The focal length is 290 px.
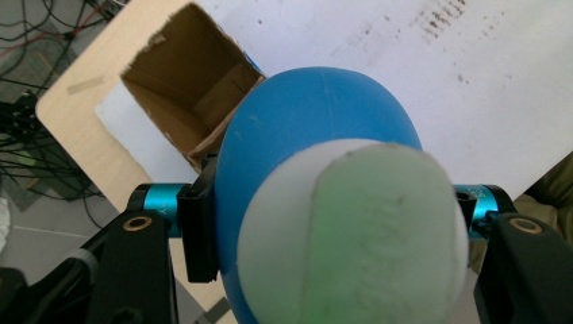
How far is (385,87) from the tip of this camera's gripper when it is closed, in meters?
0.324

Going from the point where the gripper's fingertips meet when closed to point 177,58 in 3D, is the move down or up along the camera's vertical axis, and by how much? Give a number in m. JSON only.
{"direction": "up", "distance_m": 0.116}

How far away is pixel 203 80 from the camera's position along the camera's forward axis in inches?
15.11

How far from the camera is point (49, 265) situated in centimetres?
119.5

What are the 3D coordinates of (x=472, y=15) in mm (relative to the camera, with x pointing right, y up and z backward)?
(242, 192, -380)

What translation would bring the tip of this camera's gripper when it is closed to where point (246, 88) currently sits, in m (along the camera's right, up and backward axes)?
(-0.066, 0.111, -0.299)

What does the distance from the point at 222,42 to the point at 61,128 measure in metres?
0.335

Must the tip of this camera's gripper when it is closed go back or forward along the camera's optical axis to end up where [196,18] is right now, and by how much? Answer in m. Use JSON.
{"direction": "forward", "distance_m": 0.165}

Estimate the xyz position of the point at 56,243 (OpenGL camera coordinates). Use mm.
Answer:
(-947, -336, -1194)

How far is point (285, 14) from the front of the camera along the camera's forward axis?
40.7 cm

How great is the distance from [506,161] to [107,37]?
60.1cm

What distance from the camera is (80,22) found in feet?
3.783

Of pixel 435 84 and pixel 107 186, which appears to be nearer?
pixel 435 84

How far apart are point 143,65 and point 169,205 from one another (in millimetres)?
244

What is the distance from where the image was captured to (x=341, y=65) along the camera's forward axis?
0.399m

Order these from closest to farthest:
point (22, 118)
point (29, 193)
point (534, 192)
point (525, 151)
1. point (525, 151)
2. point (534, 192)
3. point (22, 118)
4. point (29, 193)

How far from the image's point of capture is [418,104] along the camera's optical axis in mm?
389

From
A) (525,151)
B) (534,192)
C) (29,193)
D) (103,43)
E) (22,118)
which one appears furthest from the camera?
(29,193)

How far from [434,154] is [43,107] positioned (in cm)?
60.8

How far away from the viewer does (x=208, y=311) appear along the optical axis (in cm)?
42.9

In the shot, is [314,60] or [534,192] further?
[534,192]

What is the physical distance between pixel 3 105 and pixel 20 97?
93 millimetres

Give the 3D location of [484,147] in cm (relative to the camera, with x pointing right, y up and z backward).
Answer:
(25.8, 1.9, -38.0)

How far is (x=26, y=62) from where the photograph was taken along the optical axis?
1.181 meters

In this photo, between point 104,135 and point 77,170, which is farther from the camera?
point 77,170

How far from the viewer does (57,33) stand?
1.164m

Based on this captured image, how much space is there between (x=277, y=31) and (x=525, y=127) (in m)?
0.349
